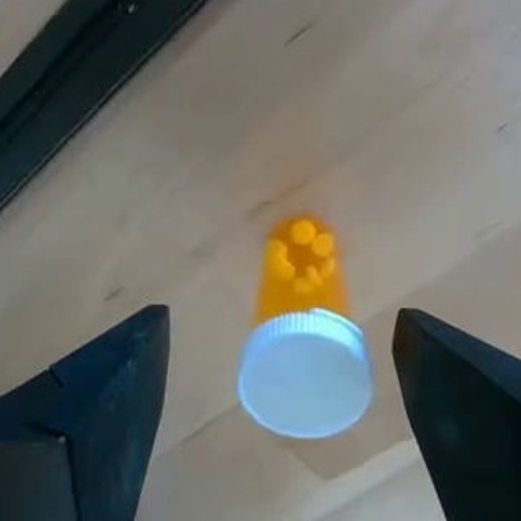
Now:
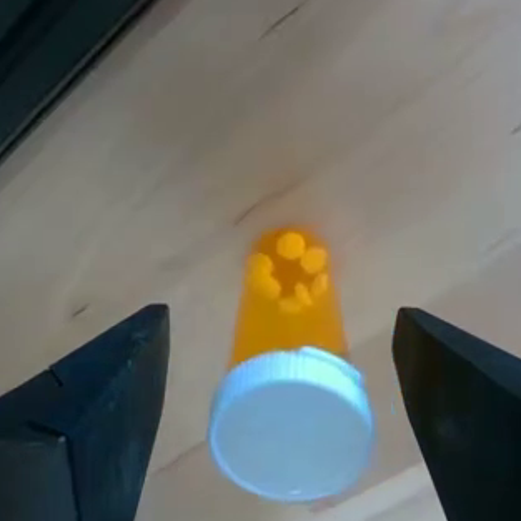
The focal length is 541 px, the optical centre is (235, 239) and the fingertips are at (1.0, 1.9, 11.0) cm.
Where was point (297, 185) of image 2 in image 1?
[306, 183]
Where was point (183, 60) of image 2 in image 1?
[209, 74]
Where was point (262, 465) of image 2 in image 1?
[281, 407]
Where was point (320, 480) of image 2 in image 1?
[328, 419]
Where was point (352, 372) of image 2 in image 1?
[353, 327]
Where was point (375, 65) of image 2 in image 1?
[376, 75]
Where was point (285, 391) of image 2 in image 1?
[298, 343]
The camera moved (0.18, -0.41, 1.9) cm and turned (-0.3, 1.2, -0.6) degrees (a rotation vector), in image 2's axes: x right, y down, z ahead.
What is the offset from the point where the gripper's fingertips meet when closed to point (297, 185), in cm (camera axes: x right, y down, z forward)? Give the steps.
Same point in image 1: (306, 183)
Lens distortion: small
With the camera's turn undone = (306, 183) rotated by (0.3, -1.2, 0.6) degrees = (295, 181)
Parallax in y = 181 - 185 = -4 px, too small to triangulate
Depth: about 14.0 cm
Right of the camera = (x - centre x) * depth / focal length = (297 - 235) * 14.0 / 541 = 1.6 cm
Down from the camera = (y - centre y) * depth / focal length = (185 - 239) * 14.0 / 541 = -1.4 cm
Offset = (right, down, depth) - fingertips = (1.6, -1.4, 14.0) - (1.0, 1.9, 11.0) = (0.6, -3.3, 3.0) cm
Between the fingers? no
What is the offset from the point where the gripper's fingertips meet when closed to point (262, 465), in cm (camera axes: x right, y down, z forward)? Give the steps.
Same point in image 1: (281, 407)
Lens distortion: small
With the camera's turn undone = (281, 407) rotated by (0.3, -1.2, 0.6) degrees = (268, 404)
Parallax in y = 404 - 465 = -61 px
Pixels from centre = 404 - 239 = 165 px
Depth = (focal length * move down - pixels from centre * move ahead) / parallax = (541 * (-0.41) - 165 * 1.9) / (-61) = (-221.81 - 313.5) / (-61) = -535.31 / (-61) = 8.8 cm
Right of the camera = (x - centre x) * depth / focal length = (262 - 235) * 8.8 / 541 = 0.4 cm
Down from the camera = (y - centre y) * depth / focal length = (465 - 239) * 8.8 / 541 = 3.7 cm
Offset = (right, down, depth) - fingertips = (0.4, 3.7, 8.8) - (1.0, 1.9, 11.0) = (-0.6, 1.8, -2.2) cm
Between the fingers? maybe
